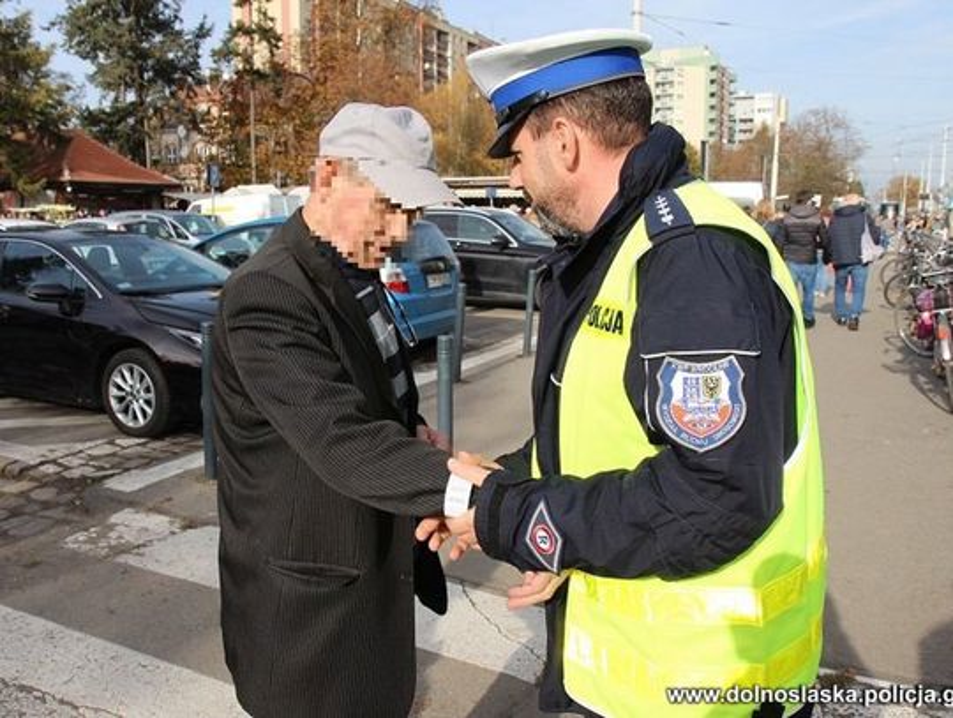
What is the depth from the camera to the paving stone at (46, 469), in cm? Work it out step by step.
Edge pixels: (30, 469), (62, 469)
Physical size across the line of sight ~ 21.0 cm
Size in pixels = 62 - 30 = 32 px
Focal length ~ 880 px
Depth = focal length * physical size / size in pixels = 880 * 21.0 / 32 = 577.5 cm
